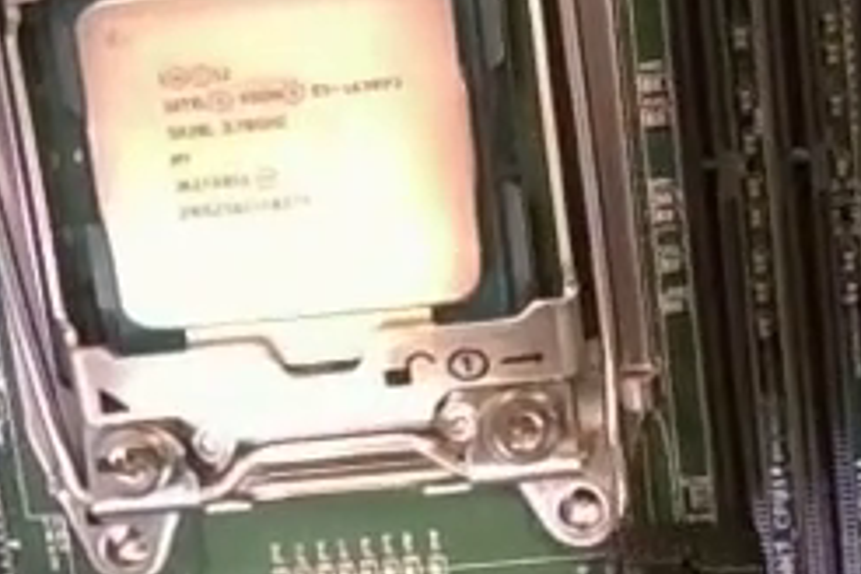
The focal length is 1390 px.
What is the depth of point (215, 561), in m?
0.17
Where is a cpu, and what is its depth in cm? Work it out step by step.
Position in the image: (274, 148)
Opposite edges: (91, 162), (471, 126)
Size in pixels = sqrt((471 - 91)**2 + (162 - 126)**2) = 382 px
True size ~ 4.3 cm
Depth = focal length * true size / size in pixels = 1390 * 4.3 / 382 = 15.6 cm
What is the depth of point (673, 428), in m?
0.16
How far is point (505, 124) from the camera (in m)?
0.15
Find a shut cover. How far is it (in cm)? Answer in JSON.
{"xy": [474, 369], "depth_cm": 15.8}
